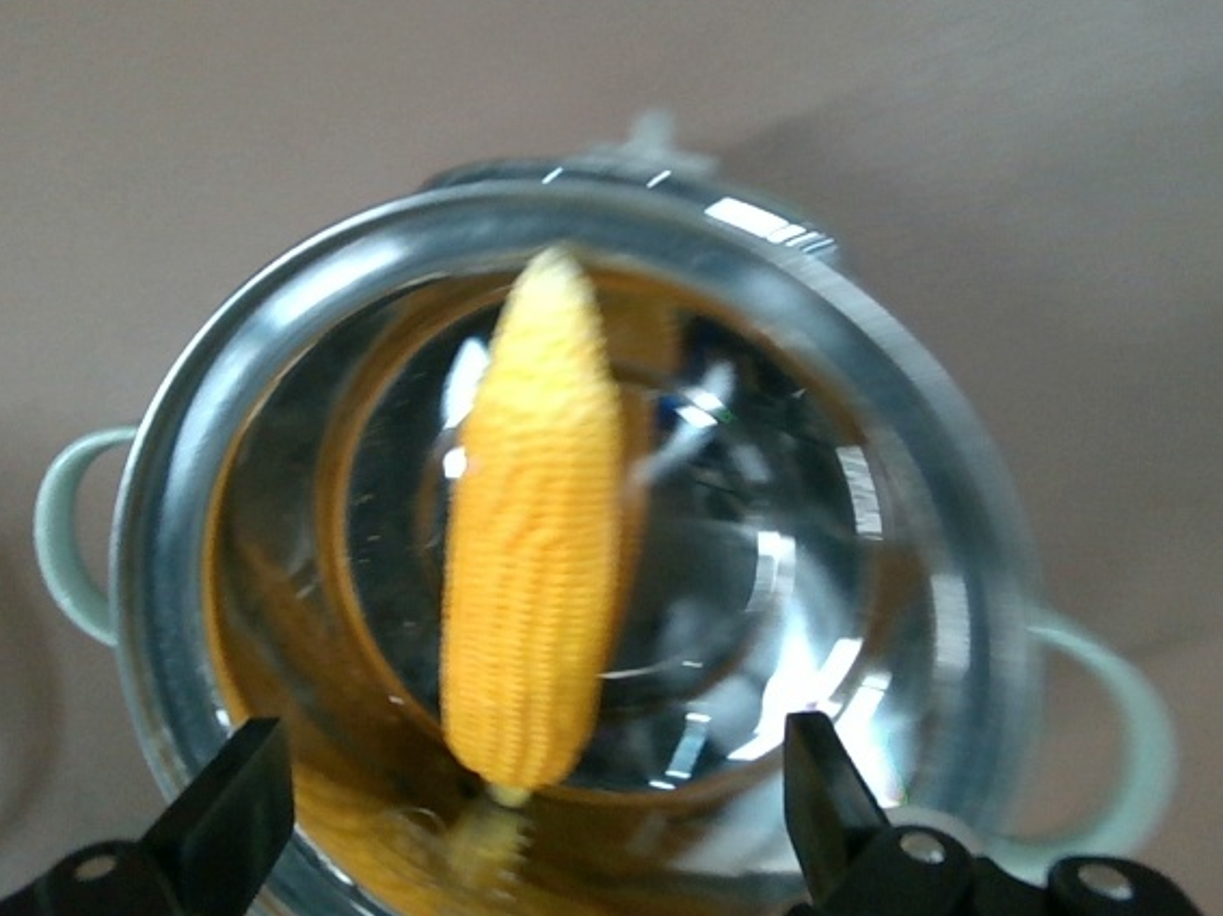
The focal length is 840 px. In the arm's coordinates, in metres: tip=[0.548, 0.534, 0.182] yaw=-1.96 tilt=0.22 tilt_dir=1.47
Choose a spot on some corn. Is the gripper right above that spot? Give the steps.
Corn: pixel (528, 549)
Spot straight below the gripper: (606, 598)
Gap right in the picture ≈ -0.019 m
Gap up in the picture ≈ 0.016 m
Picture right, in the arm's axes = (cos(yaw), sin(yaw)) = (cos(-1.96), sin(-1.96)) = (-0.379, -0.925)
Picture up, in the arm's axes = (-sin(yaw), cos(yaw)) = (0.925, -0.379)
Move = gap right * picture right + gap up * picture up = -0.019 * (-0.379, -0.925) + 0.016 * (0.925, -0.379) = (0.022, 0.012) m
Goal = tip + move = (0.548, 0.534) + (0.022, 0.012) = (0.570, 0.546) m
Length of the move = sqrt(0.022^2 + 0.012^2) = 0.025 m
Lined up (within 0.02 m)? 0.025 >= 0.02, so no
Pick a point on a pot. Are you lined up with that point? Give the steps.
Pot: pixel (941, 439)
Spot straight below the gripper: (606, 598)
Gap right in the picture ≈ 0.080 m
Gap up in the picture ≈ 0.050 m
Picture right, in the arm's axes = (cos(yaw), sin(yaw)) = (cos(-1.96), sin(-1.96)) = (-0.379, -0.925)
Picture up, in the arm's axes = (-sin(yaw), cos(yaw)) = (0.925, -0.379)
Move = gap right * picture right + gap up * picture up = 0.080 * (-0.379, -0.925) + 0.050 * (0.925, -0.379) = (0.016, -0.093) m
Goal = tip + move = (0.548, 0.534) + (0.016, -0.093) = (0.564, 0.441) m
Length of the move = sqrt(0.016^2 + (-0.093)^2) = 0.094 m
Lined up (within 0.02 m)? 0.094 >= 0.02, so no
